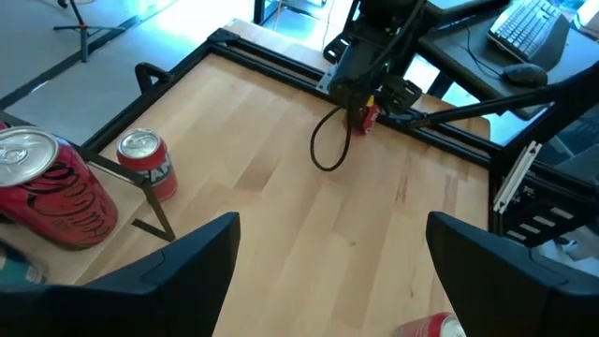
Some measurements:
<question>The red cola can near x=54, y=199 is how far from the camera?
[1] 11.1 cm
[2] 23.1 cm</question>
<answer>2</answer>
<question>Is the red cola can near x=54, y=199 right of the gripper or left of it?
[1] left
[2] right</question>
<answer>1</answer>
